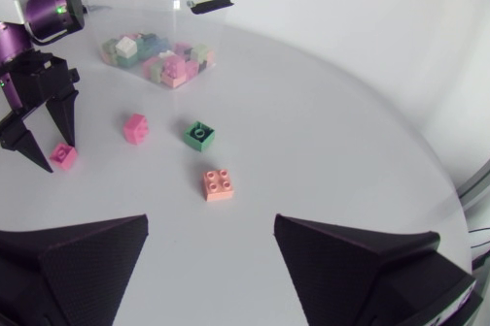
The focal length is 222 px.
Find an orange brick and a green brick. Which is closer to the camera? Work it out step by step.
Orange brick: at (219, 184), depth ≈ 26.0 cm
Green brick: at (198, 135), depth ≈ 30.7 cm
Comparison: 26.0 < 30.7
Closer: orange brick
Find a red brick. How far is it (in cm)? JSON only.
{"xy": [62, 155], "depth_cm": 26.1}
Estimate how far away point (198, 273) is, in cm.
21.6
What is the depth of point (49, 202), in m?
0.239
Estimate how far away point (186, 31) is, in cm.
29.4
